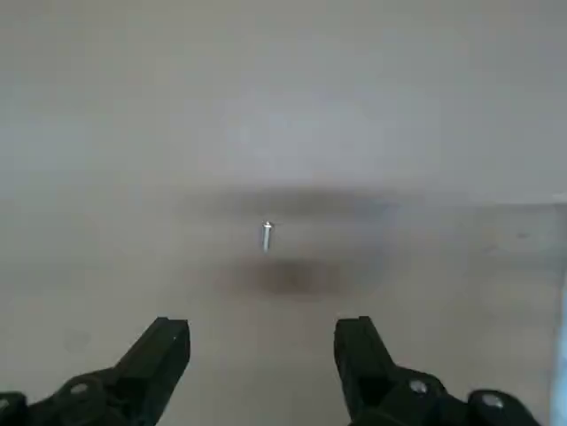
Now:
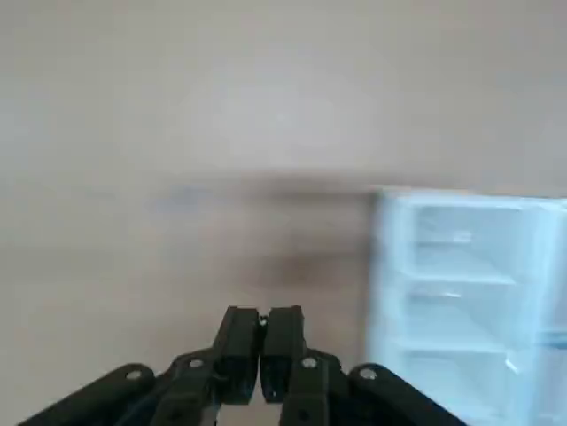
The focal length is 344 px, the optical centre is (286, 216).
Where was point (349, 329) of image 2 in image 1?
[535, 337]
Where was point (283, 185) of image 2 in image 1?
[473, 197]
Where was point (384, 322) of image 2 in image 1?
out of view
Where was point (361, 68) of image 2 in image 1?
[555, 82]
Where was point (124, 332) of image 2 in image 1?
[307, 345]
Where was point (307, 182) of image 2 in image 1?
[498, 193]
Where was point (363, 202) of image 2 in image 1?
[553, 211]
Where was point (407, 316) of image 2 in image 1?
out of view
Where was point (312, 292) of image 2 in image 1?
[498, 300]
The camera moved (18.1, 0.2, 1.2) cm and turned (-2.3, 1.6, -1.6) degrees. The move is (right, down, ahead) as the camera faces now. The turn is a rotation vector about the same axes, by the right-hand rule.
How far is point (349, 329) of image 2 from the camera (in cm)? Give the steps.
In image 1: (535, 337)
Lens distortion: small
Without the rotation = (535, 337) rotated by (2.3, -1.6, 1.6) degrees = (514, 326)
Disparity in x = 514 − 349 = 165 px
Pixels from centre = 514 − 286 = 228 px
Depth = (focal length × move right − pixels from centre × move ahead) ÷ disparity = (344 × 18.1 − 228 × 1.2) ÷ 165 = (6226.4 − 273.6) ÷ 165 = 5952.8 ÷ 165 = 36.1 cm
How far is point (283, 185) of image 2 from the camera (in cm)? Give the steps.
In image 1: (473, 197)
Lens distortion: small
Without the rotation = (473, 197) rotated by (2.3, -1.6, 1.6) degrees = (462, 189)
Disparity in x = 462 − 283 = 179 px
Pixels from centre = 462 − 286 = 176 px
Depth = (focal length × move right − pixels from centre × move ahead) ÷ disparity = (344 × 18.1 − 176 × 1.2) ÷ 179 = (6226.4 − 211.2) ÷ 179 = 6015.2 ÷ 179 = 33.6 cm
